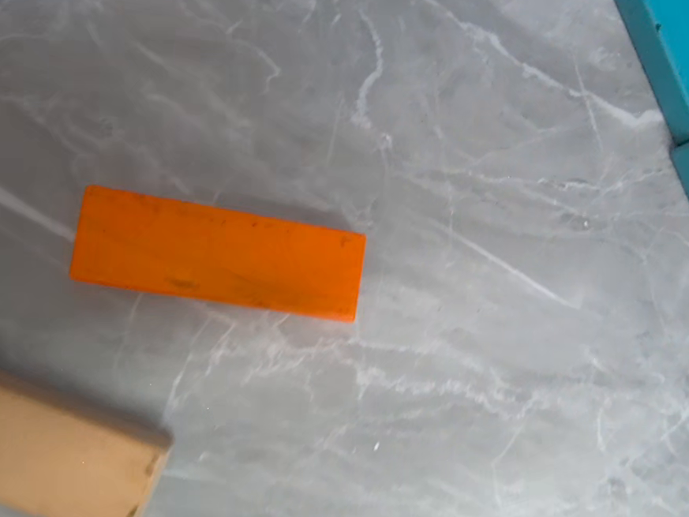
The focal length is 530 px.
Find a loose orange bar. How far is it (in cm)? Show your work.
Pixel: (216, 252)
Endpoints: (77, 232), (360, 279)
Apparent span = √((360 - 77)² + (279 - 232)²) = 287 px
Real span ≈ 8.8 cm
Distance from the camera = focal length · real span / apparent span = 530 · 8.8 / 287 = 16.3 cm
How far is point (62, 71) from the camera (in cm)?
17.8
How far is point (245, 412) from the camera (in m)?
0.184
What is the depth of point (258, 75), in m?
0.191
